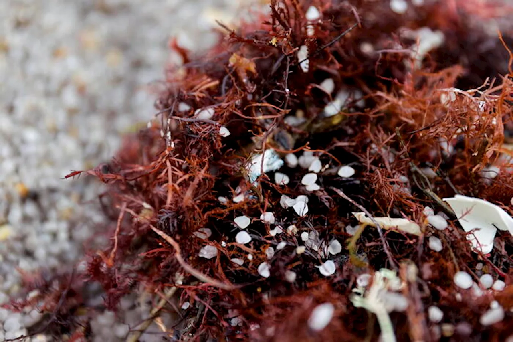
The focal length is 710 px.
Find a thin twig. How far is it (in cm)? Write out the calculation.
Pixel: (190, 267)
Edges: (150, 226), (230, 290)
Size in the image = √((230 − 150)² + (290 − 226)²) = 102 px
Physical size ≈ 3.0 cm
Distance = focal length × physical size ÷ size in the image = 710 × 3.0 ÷ 102 = 20.9 cm
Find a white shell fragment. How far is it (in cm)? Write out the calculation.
Pixel: (390, 223)
Edges: (353, 214), (419, 229)
Size in the image = √((419 − 353)² + (229 − 214)²) = 68 px
Physical size ≈ 2.2 cm
Distance = focal length × physical size ÷ size in the image = 710 × 2.2 ÷ 68 = 23.0 cm
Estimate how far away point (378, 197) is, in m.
0.235
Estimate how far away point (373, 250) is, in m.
0.226
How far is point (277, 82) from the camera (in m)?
0.238
